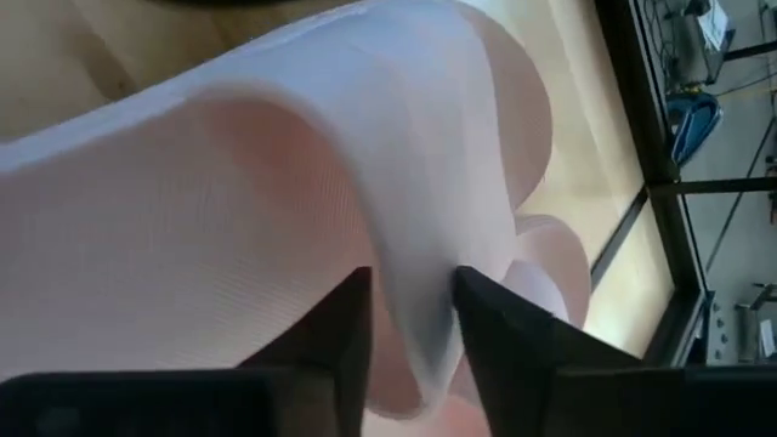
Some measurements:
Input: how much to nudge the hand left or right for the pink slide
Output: left by 10 mm
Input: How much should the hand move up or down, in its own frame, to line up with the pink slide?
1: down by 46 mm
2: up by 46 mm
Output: 2: up by 46 mm
